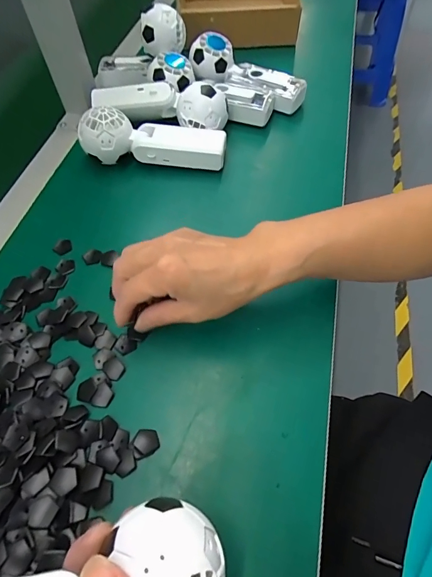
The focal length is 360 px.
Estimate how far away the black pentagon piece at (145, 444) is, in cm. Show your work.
Edges: (143, 429), (143, 459)
Physical size ~ 2.3 cm
Apparent size = 459 - 429 = 30 px
Depth = focal length * physical size / apparent size = 360 * 2.3 / 30 = 27.6 cm
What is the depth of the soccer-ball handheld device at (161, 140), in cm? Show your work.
Edges: (77, 130), (224, 159)
Physical size ~ 17.6 cm
Apparent size = sqrt((224 - 77)**2 + (159 - 130)**2) = 150 px
Depth = focal length * physical size / apparent size = 360 * 17.6 / 150 = 42.2 cm
